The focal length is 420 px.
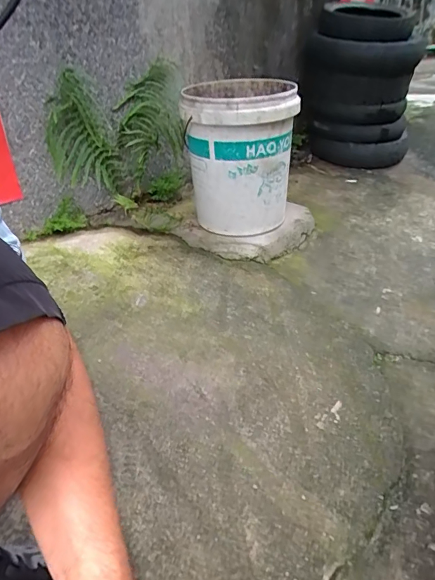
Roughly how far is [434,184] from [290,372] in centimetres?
119.1

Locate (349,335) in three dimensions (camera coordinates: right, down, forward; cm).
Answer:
(28.0, 9.6, 89.4)

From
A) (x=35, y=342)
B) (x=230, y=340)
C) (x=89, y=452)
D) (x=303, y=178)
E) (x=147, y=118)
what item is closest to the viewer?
(x=35, y=342)

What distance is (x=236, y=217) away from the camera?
3.807 feet

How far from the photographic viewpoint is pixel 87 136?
1.095 metres

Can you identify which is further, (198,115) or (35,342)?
(198,115)

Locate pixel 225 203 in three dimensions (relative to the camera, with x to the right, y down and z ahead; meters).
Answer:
(0.022, -0.235, 1.145)

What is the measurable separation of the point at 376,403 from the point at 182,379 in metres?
0.342

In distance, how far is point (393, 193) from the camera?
1.482 metres

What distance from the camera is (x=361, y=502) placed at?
58.9cm

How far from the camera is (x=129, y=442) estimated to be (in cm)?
62.3

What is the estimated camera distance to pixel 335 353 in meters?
0.828

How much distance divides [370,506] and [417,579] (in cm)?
9.3

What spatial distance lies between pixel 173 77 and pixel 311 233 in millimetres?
617

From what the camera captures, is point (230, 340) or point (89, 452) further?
point (230, 340)

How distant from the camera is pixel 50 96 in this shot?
101.3 cm

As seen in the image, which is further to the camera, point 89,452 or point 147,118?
point 147,118

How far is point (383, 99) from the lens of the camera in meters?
1.647

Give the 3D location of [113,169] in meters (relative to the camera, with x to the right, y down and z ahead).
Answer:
(-0.300, -0.347, 1.210)

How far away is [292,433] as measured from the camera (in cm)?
66.4

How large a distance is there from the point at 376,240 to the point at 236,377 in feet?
2.413

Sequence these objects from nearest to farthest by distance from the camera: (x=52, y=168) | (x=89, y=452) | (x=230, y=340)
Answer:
(x=89, y=452)
(x=230, y=340)
(x=52, y=168)

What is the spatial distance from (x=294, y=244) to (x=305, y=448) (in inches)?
27.04
